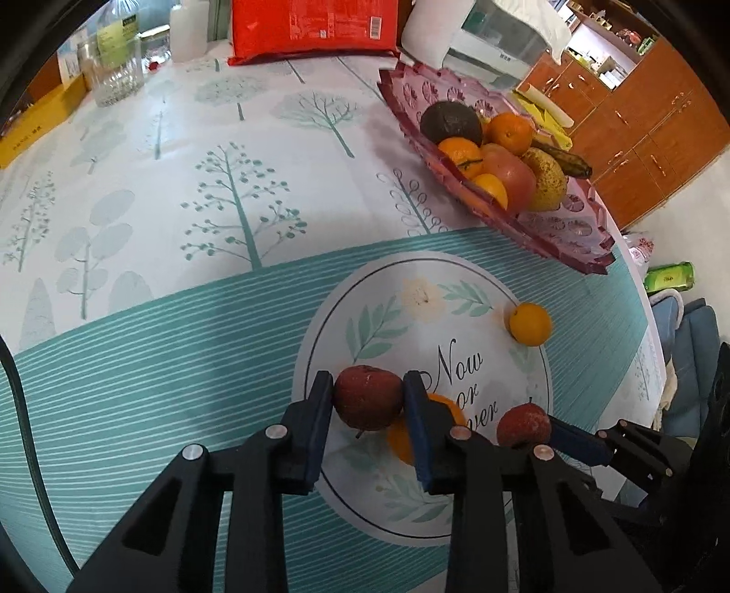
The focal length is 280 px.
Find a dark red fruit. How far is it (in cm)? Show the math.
Position in the image: (368, 394)
Edges: (364, 430), (372, 366)
Apparent size = √((372 − 364)² + (430 − 366)²) = 64 px
True size ≈ 2.8 cm
Distance from the camera = focal length × true size / apparent size = 280 × 2.8 / 64 = 12.2 cm
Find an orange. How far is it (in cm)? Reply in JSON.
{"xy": [462, 151], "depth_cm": 17.5}
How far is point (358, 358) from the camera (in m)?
0.159
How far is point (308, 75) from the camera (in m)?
0.258
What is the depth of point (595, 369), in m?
0.223
